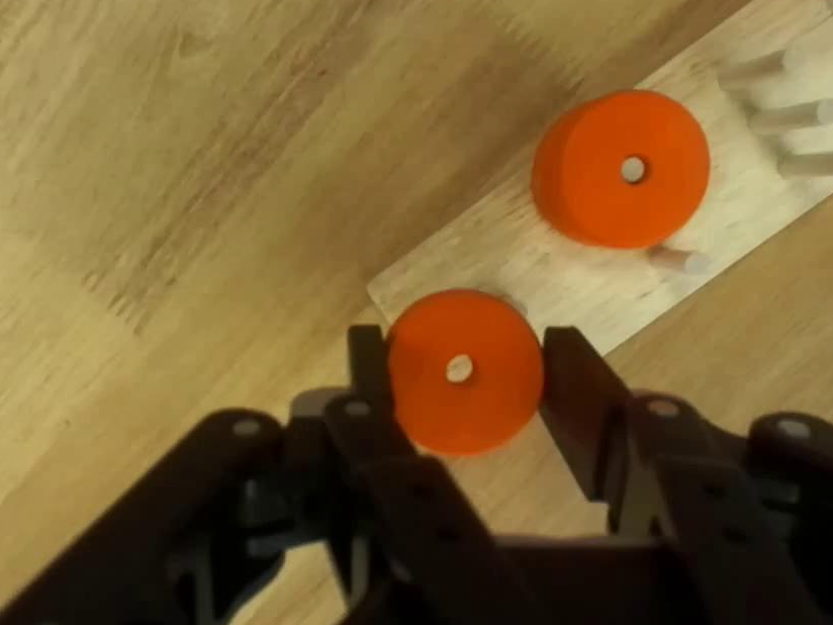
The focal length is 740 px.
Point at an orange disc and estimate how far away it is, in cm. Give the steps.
Position in the image: (468, 418)
Edge pixels: (466, 289), (466, 455)
Span in pixels = 455 - 289 = 166 px
Actual span: about 3.5 cm
Depth = focal length * actual span / span in pixels = 740 * 3.5 / 166 = 15.6 cm
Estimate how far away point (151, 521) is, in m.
0.10
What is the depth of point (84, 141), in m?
0.20
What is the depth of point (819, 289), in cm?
20.9
